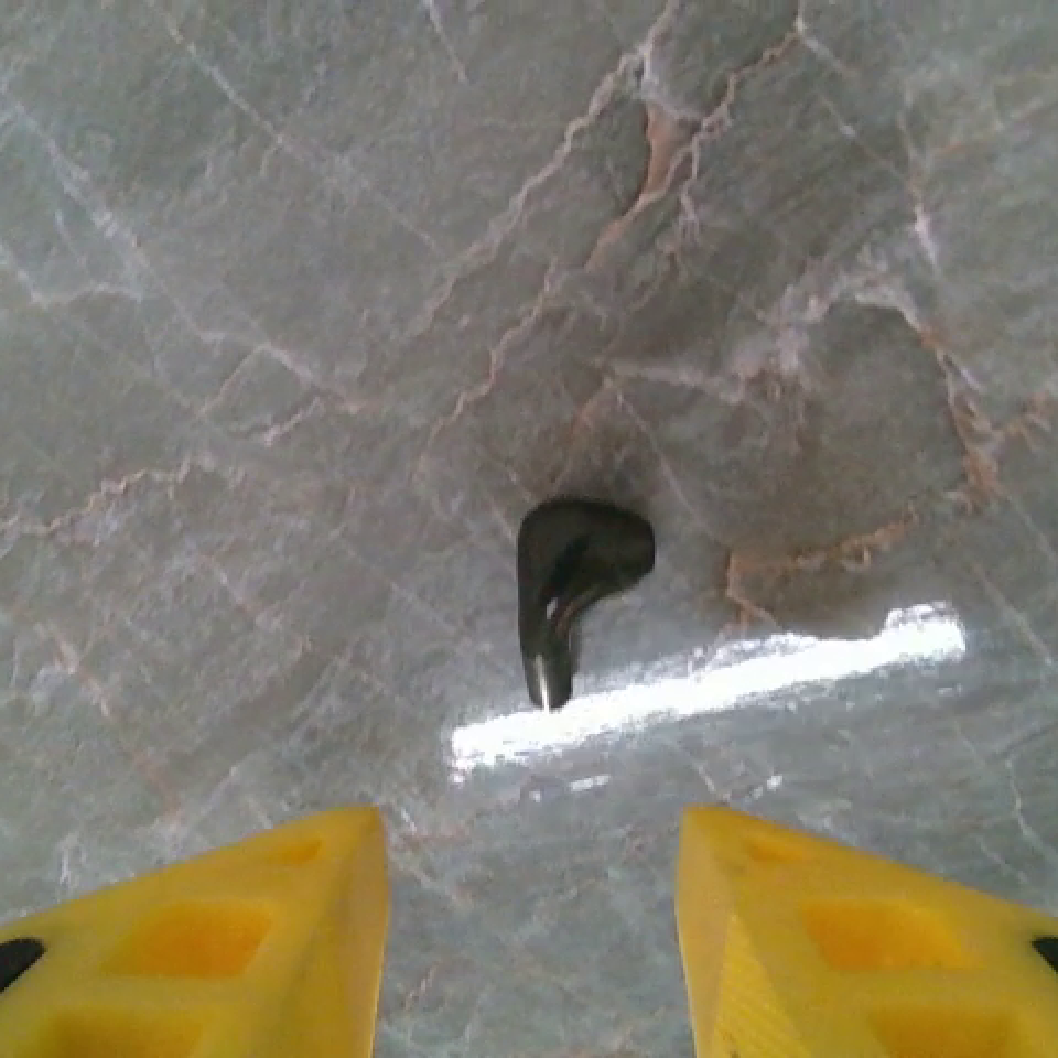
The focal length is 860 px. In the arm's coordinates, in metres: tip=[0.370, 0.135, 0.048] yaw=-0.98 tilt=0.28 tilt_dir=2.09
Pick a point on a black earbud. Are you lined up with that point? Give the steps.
Black earbud: at (576, 563)
Spot straight below the gripper: (591, 689)
Gap right in the image ≈ -0.001 m
Gap up in the image ≈ 0.024 m
Image right, in the arm's axes = (cos(yaw), sin(yaw)) = (cos(-0.98), sin(-0.98)) = (0.557, -0.830)
Image up, in the arm's axes = (-sin(yaw), cos(yaw)) = (0.830, 0.557)
Move = gap right × image right + gap up × image up = -0.001 × (0.557, -0.830) + 0.024 × (0.830, 0.557) = (0.019, 0.014) m
Target = tip + move = (0.370, 0.135) + (0.019, 0.014) = (0.389, 0.149) m
Length of the move = √(0.019² + 0.014²) = 0.024 m
Lined up (within 0.02 m)? 0.024 ≥ 0.02, so no
